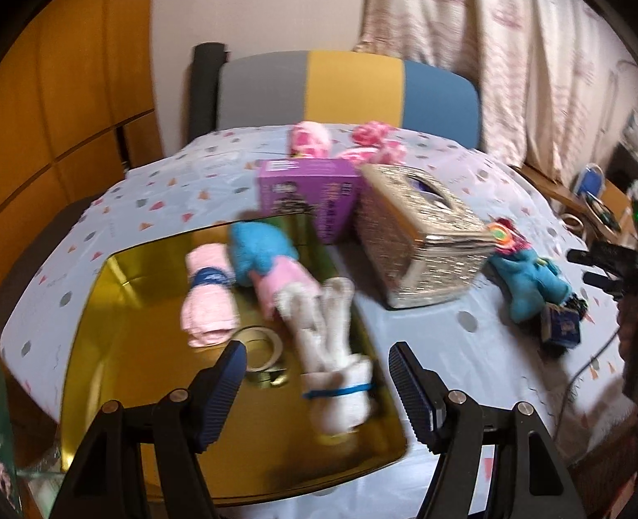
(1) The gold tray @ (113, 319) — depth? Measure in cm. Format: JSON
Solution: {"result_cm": 23.2}
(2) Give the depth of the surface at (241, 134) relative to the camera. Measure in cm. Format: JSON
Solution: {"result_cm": 76.0}
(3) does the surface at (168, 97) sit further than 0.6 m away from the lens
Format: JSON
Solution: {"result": true}
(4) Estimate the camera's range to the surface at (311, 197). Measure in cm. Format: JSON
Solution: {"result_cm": 29.6}
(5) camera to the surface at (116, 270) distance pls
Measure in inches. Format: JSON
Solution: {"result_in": 10.3}
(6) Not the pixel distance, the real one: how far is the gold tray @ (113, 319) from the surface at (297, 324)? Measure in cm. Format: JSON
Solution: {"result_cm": 24.3}
